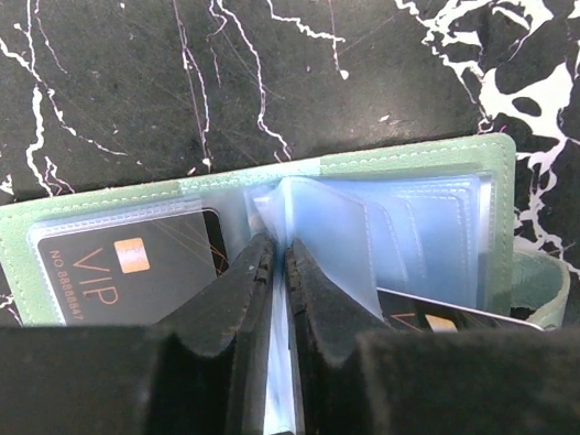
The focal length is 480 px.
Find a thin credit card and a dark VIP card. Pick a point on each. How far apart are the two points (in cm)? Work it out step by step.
Thin credit card: pixel (414, 313), depth ≈ 14.5 cm
Dark VIP card: pixel (129, 269), depth ≈ 14.9 cm
Difference in the image plane ≈ 8.9 cm
Depth difference = 14.9 − 14.5 = 0.4 cm
Total distance = √(difference in the image plane² + depth difference²) = √(8.9² + 0.4²) = 8.9 cm
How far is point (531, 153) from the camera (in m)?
0.15
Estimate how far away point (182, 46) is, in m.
0.13
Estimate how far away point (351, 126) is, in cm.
14.1
